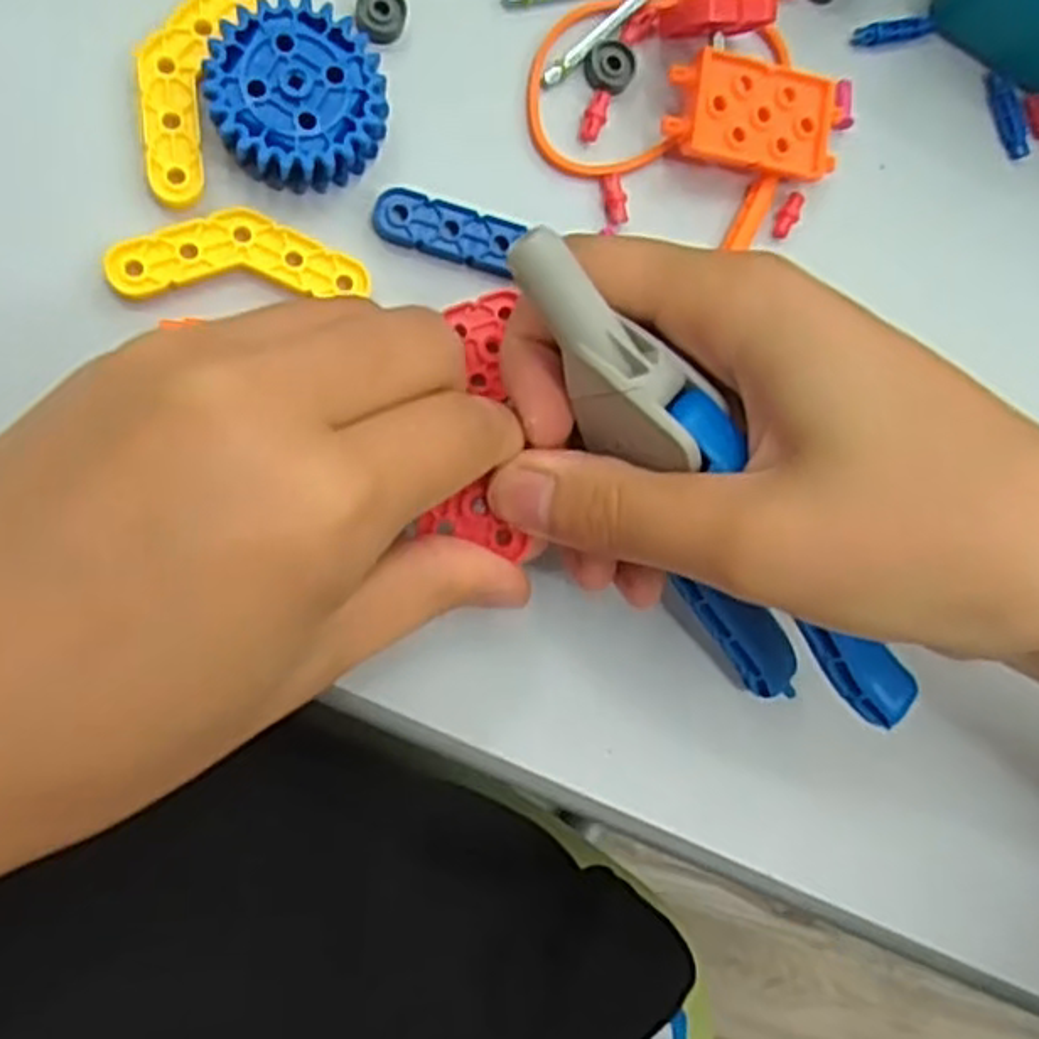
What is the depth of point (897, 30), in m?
0.28
